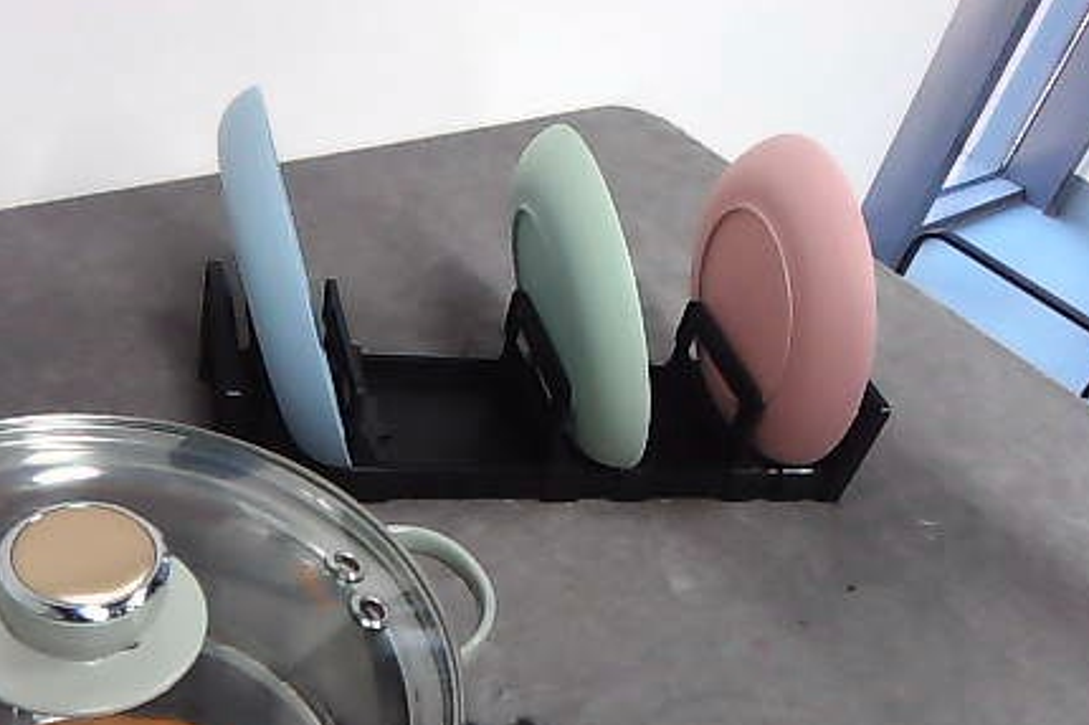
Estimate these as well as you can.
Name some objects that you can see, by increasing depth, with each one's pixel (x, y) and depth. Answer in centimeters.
blue plate: [257, 201]; 52.5 cm
green plate: [571, 254]; 59.1 cm
pink plate: [783, 264]; 65.3 cm
black dish rack: [419, 427]; 71.1 cm

